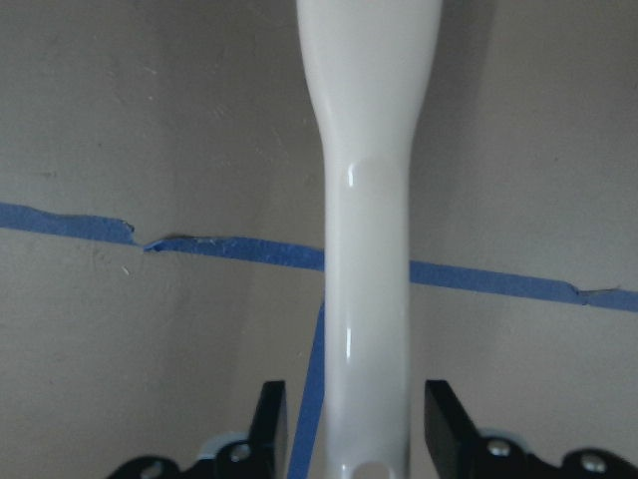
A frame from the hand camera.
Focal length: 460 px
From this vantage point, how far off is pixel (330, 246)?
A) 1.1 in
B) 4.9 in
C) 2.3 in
B) 4.9 in

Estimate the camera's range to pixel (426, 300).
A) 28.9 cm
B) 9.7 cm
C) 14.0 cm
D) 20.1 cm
D) 20.1 cm

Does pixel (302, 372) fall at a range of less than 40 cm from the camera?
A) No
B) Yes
B) Yes

